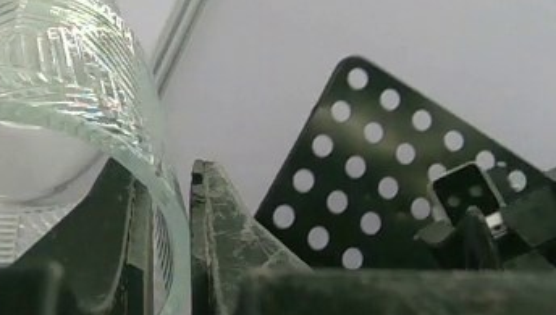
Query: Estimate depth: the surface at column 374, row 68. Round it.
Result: Roughly 73 cm
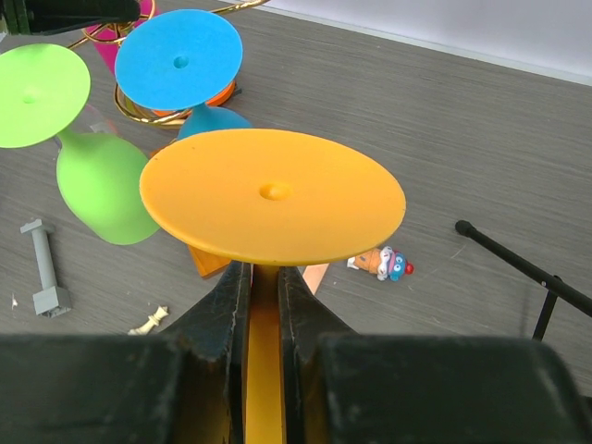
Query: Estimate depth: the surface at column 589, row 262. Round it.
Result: Roughly 52 cm
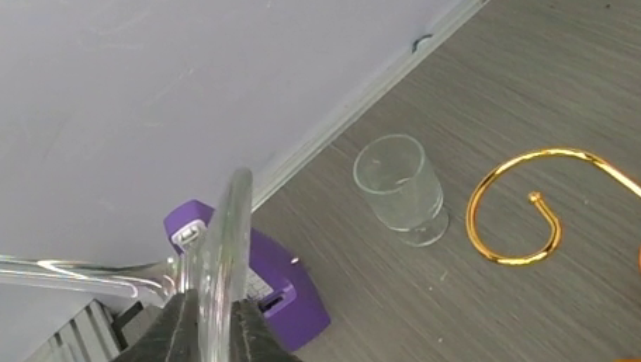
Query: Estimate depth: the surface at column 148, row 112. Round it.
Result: Roughly 71 cm
